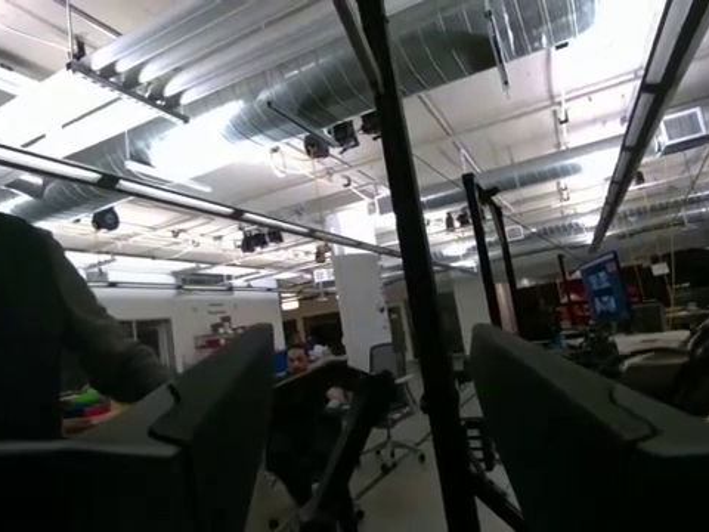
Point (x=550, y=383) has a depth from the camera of 8 cm.
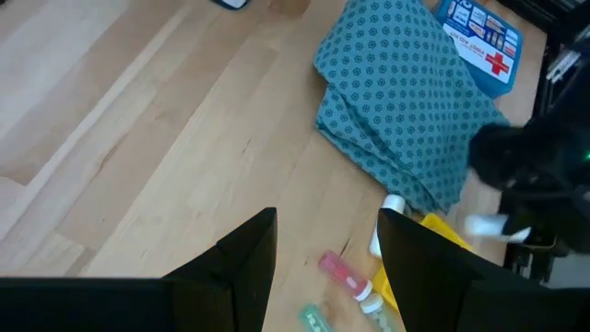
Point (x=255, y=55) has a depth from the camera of 42 cm.
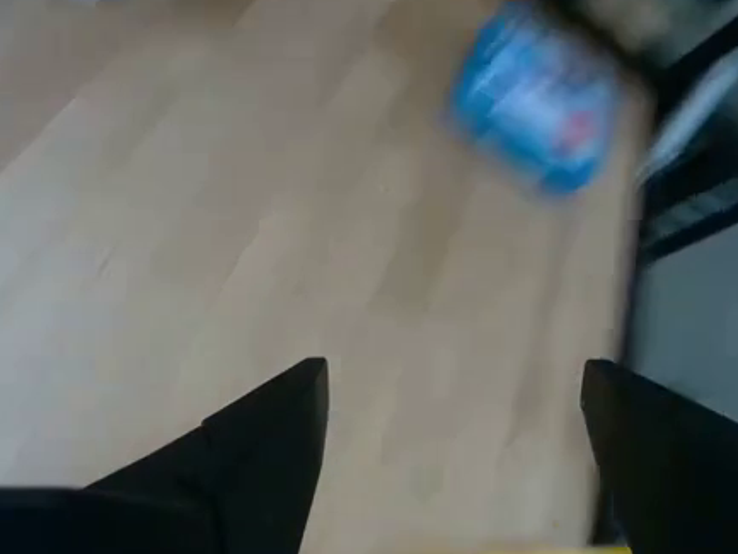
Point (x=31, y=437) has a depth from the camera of 29 cm.
